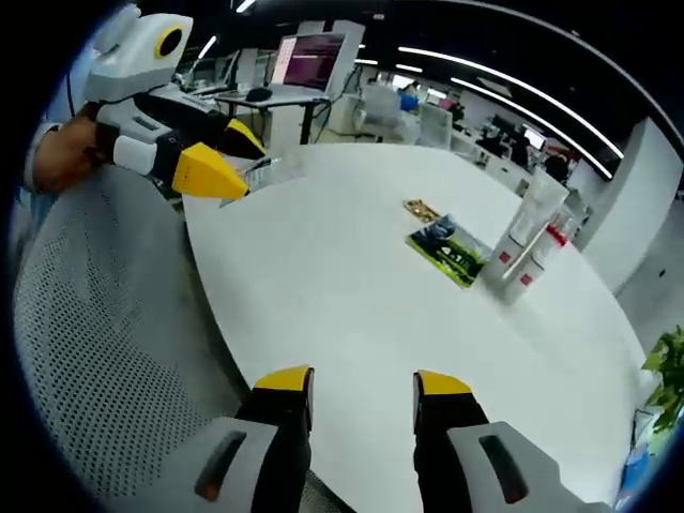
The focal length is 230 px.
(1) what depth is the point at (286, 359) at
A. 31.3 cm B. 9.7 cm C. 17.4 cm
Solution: C. 17.4 cm
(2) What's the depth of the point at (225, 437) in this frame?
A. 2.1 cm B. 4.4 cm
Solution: B. 4.4 cm
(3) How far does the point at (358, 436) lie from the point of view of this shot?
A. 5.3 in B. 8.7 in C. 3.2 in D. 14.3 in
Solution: A. 5.3 in
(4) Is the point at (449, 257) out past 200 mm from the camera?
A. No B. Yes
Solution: B. Yes
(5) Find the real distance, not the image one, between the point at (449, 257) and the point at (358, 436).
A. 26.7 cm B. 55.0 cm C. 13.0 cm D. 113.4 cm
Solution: A. 26.7 cm
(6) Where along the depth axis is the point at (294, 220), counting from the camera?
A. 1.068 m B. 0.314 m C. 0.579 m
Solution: B. 0.314 m
